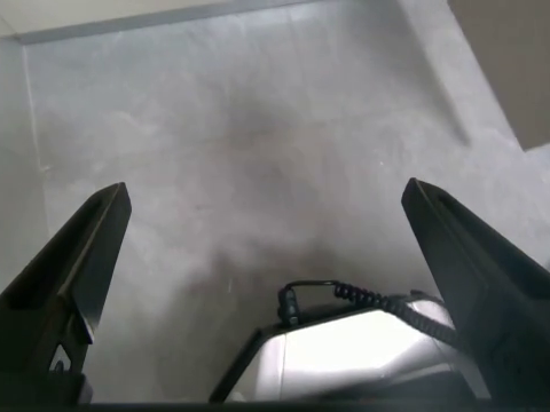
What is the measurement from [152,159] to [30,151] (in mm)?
222

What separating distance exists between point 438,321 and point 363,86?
0.49 m

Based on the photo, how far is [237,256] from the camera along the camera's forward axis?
71.4 centimetres

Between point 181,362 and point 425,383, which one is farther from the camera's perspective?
point 181,362

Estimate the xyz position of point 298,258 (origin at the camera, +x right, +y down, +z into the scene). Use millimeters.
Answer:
(43, 100, 730)

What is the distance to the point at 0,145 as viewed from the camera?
1.841 feet

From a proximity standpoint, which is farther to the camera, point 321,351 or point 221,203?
point 221,203

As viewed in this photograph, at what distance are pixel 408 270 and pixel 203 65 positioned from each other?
576 mm

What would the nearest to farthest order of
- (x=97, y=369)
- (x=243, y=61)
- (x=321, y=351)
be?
(x=321, y=351), (x=97, y=369), (x=243, y=61)

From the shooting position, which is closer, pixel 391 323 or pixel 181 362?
pixel 391 323

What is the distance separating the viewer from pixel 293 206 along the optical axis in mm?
744

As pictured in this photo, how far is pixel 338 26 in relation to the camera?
79.8 centimetres

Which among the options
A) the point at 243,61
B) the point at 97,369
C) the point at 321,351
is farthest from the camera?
the point at 243,61

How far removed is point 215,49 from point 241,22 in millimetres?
78

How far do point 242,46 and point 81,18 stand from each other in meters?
0.30

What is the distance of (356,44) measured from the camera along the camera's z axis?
2.632ft

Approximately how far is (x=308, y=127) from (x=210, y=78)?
0.22m

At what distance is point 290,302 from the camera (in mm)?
507

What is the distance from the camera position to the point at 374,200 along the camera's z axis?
30.23 inches

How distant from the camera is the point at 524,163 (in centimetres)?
83.2

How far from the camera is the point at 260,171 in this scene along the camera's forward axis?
74.5 centimetres

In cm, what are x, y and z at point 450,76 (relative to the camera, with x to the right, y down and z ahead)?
(36.7, -27.4, 82.6)

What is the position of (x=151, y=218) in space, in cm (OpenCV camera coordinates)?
(-23.6, 2.2, 70.1)
